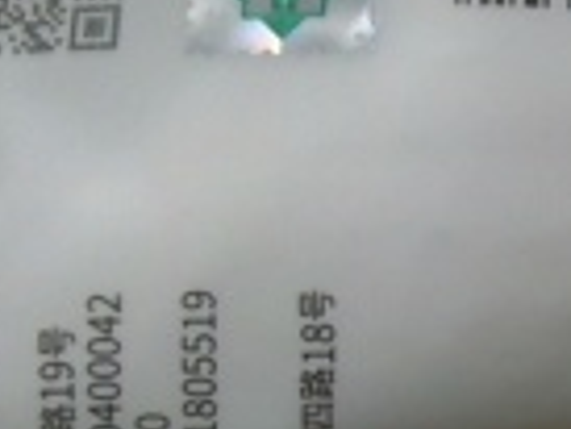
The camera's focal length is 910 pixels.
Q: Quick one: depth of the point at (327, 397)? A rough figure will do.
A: 3 in
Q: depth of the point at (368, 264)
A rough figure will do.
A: 3 in
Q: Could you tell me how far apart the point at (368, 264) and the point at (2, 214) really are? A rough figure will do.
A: 1 in
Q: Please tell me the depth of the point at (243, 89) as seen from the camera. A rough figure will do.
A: 3 in
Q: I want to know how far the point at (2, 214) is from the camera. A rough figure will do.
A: 3 in
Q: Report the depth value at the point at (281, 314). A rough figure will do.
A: 3 in
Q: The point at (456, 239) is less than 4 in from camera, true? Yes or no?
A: Yes
